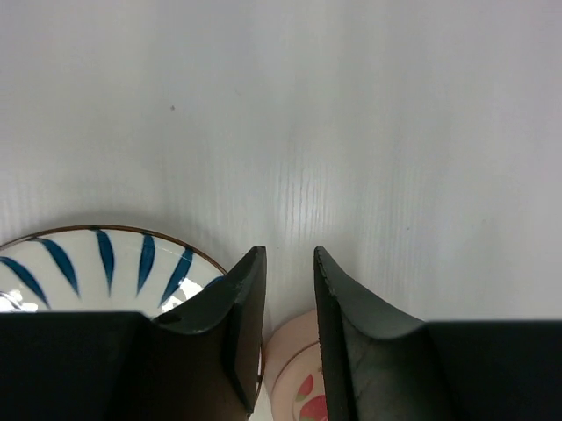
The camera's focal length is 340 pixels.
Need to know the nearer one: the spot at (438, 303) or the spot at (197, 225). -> The spot at (197, 225)
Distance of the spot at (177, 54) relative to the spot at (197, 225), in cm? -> 10.6 cm
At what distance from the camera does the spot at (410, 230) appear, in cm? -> 27.5 cm
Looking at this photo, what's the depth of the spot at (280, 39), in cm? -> 22.0 cm
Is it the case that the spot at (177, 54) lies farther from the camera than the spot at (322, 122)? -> No
